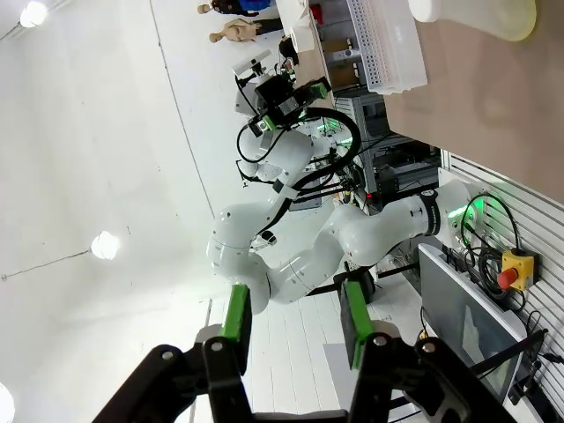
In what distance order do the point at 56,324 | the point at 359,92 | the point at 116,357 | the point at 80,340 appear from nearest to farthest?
the point at 359,92, the point at 116,357, the point at 80,340, the point at 56,324

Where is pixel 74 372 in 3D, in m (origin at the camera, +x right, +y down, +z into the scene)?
(-2.328, 1.753, 2.689)

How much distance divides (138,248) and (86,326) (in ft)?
5.974

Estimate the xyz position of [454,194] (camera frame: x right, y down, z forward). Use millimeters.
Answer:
(467, -57, 785)

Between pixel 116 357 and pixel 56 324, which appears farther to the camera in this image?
pixel 56 324

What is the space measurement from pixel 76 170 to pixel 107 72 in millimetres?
1717

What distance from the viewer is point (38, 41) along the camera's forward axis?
3.788m

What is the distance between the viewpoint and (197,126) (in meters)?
4.743

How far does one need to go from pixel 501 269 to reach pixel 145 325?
367.3cm

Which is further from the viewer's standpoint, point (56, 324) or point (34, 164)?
point (34, 164)

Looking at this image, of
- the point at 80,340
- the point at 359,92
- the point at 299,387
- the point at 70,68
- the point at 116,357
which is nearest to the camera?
the point at 359,92

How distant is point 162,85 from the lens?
4472 mm

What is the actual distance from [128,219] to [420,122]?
517.7cm

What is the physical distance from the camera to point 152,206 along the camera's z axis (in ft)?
16.293

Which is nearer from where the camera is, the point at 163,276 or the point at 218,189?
the point at 163,276

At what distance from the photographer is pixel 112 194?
15.746 ft

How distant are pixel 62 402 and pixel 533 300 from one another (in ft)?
12.212

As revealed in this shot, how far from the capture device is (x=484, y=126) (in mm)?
471

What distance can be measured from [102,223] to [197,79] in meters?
2.892

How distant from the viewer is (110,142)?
457.7 centimetres

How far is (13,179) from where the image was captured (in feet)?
11.883

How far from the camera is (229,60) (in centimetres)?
452.1

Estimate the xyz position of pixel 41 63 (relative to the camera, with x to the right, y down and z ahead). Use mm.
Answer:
(-4219, -2654, 3926)
